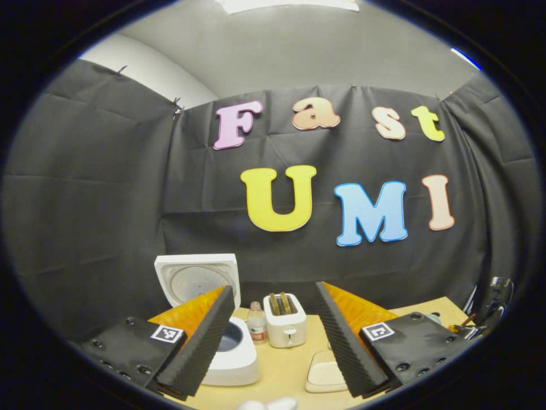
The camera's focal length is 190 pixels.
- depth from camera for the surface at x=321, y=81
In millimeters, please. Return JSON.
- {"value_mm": 2045}
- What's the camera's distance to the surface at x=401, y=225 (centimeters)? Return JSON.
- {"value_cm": 73.9}
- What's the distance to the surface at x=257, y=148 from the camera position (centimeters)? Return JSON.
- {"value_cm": 97.0}
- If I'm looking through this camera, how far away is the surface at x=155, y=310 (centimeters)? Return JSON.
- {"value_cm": 76.7}
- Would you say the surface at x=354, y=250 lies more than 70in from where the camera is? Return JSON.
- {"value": false}
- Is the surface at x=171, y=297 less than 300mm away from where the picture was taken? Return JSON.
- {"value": false}
